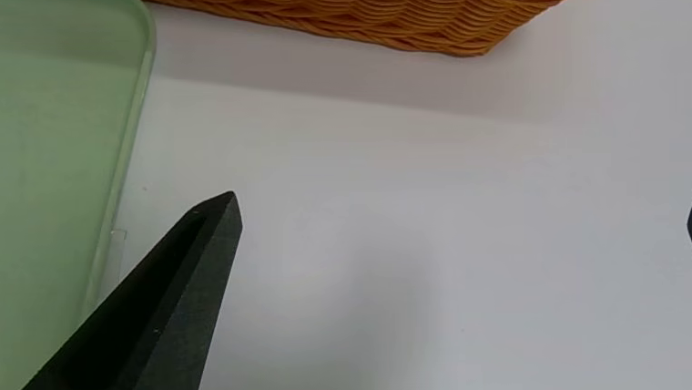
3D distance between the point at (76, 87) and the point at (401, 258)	174 millimeters
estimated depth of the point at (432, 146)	311 millimeters
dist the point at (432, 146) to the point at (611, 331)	129 millimeters
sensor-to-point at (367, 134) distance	311 millimeters
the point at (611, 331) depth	267 millimeters
